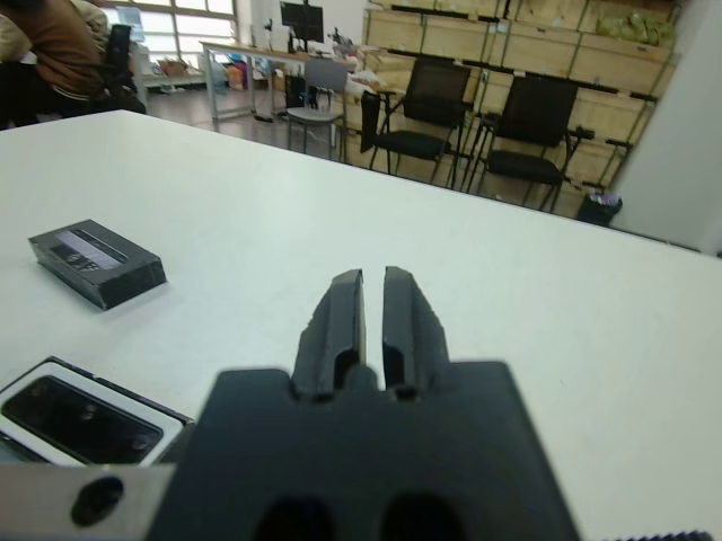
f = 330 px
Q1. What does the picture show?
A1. A dark gripper over a white table with a black box-shaped object on it, with chairs, wooden crates and a seated person in the background.

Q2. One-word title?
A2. Workspace

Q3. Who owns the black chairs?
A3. Can't tell from the photo.

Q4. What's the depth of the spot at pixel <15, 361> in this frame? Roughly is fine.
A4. Roughly 0.22 meters

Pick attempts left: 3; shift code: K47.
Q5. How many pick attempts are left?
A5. There are 3 pick attempts left.

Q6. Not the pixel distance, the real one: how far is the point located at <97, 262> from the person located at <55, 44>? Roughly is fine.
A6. Roughly 2.19 meters

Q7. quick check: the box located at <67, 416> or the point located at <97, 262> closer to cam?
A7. The box

